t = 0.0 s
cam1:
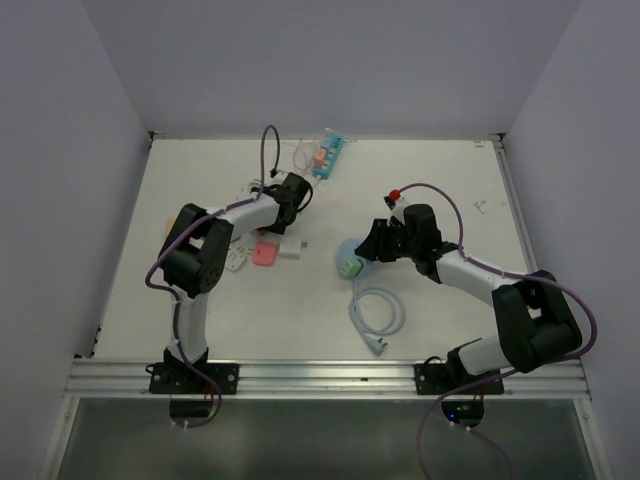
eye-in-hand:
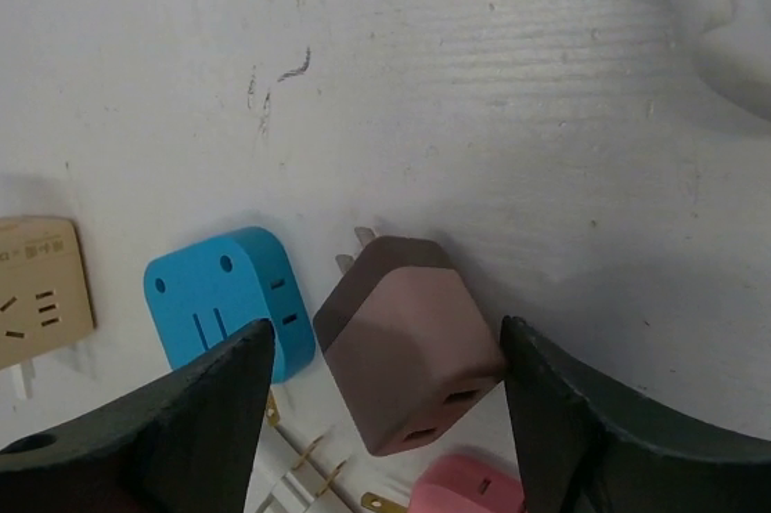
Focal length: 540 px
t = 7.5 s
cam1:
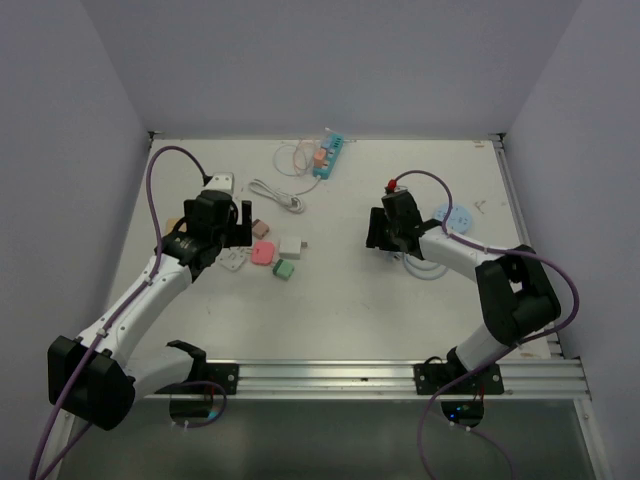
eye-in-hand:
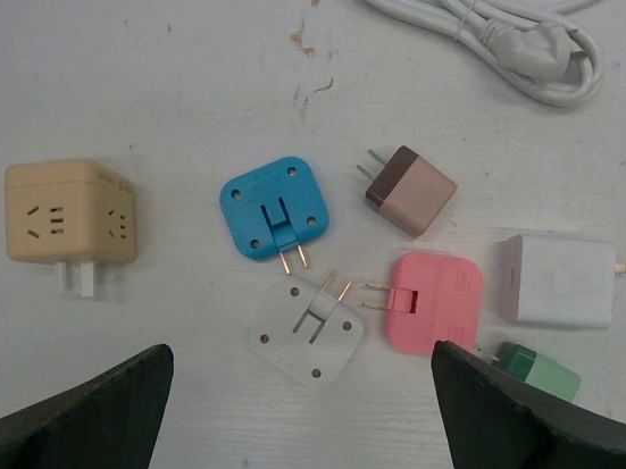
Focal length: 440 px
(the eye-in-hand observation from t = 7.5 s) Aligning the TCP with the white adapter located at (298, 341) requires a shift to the left.
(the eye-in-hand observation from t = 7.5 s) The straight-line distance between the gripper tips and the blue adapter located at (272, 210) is 156 millimetres.
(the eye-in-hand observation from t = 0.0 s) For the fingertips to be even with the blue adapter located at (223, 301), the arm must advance 27 millimetres.
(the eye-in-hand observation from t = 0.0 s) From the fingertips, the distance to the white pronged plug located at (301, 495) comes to 88 millimetres.
